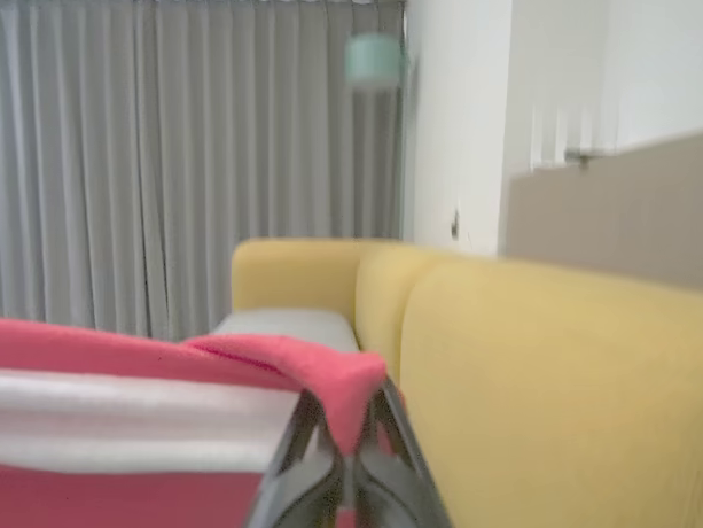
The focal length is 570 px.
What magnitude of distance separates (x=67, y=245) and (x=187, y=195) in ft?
2.592

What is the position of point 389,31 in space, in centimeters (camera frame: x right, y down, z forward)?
(22.0, -136.5, 356.0)

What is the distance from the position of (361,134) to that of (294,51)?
0.619 meters

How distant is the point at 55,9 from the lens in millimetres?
3373

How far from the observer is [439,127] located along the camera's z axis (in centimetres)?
253.7

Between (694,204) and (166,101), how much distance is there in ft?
10.408

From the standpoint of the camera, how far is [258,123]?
3497mm

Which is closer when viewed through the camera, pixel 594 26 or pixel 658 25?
pixel 658 25

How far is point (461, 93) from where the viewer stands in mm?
2141

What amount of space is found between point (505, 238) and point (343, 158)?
203.1 centimetres

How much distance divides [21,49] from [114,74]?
0.538 m

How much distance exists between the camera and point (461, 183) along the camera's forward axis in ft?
6.973

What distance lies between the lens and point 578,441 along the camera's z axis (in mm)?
472

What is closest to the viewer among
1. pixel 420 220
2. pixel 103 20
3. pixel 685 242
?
pixel 685 242

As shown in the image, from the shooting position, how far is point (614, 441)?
427mm

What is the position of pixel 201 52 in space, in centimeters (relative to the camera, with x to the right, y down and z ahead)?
(-88.0, -122.1, 345.6)

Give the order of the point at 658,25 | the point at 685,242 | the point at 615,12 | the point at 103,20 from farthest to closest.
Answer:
the point at 103,20
the point at 615,12
the point at 658,25
the point at 685,242

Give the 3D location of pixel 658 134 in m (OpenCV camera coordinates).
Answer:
(0.714, -0.297, 1.365)

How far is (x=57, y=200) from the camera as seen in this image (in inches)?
134.18

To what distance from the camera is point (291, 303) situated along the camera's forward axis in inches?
105.77

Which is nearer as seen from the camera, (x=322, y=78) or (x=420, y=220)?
(x=420, y=220)

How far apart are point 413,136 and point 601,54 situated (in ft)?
5.303

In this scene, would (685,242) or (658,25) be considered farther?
(658,25)
